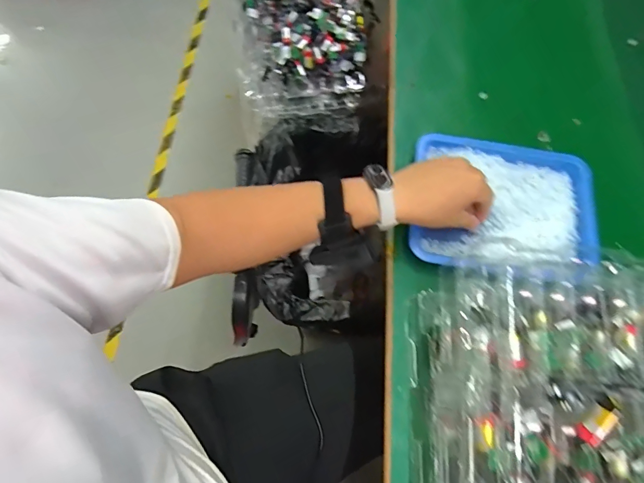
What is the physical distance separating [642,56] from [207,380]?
0.873m

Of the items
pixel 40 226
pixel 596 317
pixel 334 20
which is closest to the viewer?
pixel 40 226

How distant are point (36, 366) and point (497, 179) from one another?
49.9 cm

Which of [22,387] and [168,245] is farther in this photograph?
[168,245]

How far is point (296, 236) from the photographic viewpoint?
43.4 centimetres

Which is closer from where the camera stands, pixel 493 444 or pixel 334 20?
pixel 493 444

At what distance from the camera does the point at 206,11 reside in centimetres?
164.4

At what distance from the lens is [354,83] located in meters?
0.826

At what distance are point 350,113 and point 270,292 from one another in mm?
439

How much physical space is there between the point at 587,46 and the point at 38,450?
3.559 ft

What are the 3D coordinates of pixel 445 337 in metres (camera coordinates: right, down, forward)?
(0.120, 0.094, 0.389)

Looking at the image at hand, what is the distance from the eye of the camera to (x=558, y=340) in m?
0.358

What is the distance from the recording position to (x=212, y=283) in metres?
1.013

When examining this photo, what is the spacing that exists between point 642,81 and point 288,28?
2.136 ft

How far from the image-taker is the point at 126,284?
11.98 inches

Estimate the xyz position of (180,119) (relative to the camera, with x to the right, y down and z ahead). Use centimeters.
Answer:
(-51.5, -44.4, 145.3)

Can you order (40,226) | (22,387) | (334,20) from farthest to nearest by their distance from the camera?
1. (334,20)
2. (40,226)
3. (22,387)

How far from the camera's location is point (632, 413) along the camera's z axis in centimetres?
33.6

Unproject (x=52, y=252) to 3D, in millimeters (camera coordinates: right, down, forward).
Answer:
(-164, 6, 243)

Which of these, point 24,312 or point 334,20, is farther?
point 334,20

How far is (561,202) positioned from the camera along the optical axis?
1.636 feet

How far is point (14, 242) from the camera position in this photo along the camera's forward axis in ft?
0.715

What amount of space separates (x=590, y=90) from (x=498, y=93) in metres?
0.189
